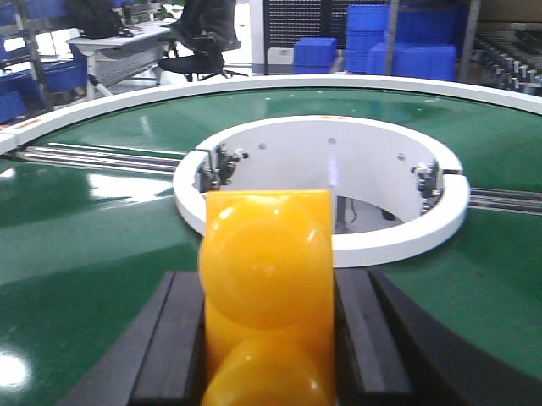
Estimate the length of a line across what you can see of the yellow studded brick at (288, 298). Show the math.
Actual size ≈ 3.1 cm
Edges: (204, 298), (334, 298)
Size in pixels = 334 − 204 = 130 px
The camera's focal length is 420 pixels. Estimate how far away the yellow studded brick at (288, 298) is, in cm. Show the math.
Distance = focal length × actual size ÷ size in pixels = 420 × 3.1 ÷ 130 = 10.0 cm
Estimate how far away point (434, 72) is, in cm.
234.6
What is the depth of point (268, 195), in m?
0.105
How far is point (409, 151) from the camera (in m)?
1.031
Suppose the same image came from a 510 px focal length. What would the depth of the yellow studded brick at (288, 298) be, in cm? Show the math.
Distance = focal length × actual size ÷ size in pixels = 510 × 3.1 ÷ 130 = 12.2 cm
